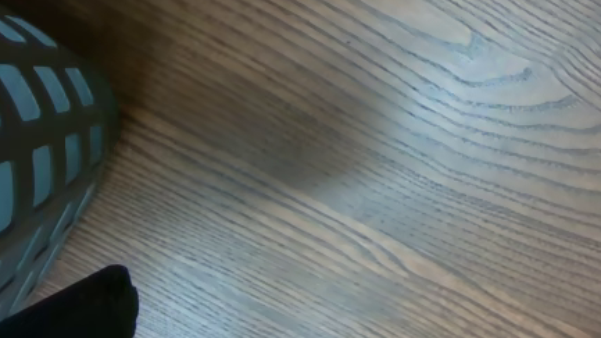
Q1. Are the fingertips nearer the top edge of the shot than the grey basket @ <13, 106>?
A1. no

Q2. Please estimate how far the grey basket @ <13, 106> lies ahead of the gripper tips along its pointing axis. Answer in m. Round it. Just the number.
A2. 0.05

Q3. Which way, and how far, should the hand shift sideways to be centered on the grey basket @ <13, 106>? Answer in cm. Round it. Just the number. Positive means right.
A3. -10

